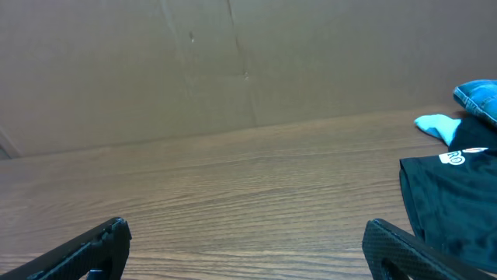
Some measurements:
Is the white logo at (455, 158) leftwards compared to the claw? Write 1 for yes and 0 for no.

0

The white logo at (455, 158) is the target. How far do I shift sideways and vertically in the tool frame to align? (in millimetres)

Move 287 mm to the right and 96 mm down.

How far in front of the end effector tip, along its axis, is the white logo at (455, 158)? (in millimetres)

About 232 mm along the axis.

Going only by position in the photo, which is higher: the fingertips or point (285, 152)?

Point (285, 152) is higher in the photo.

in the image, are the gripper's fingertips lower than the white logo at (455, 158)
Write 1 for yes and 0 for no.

1.

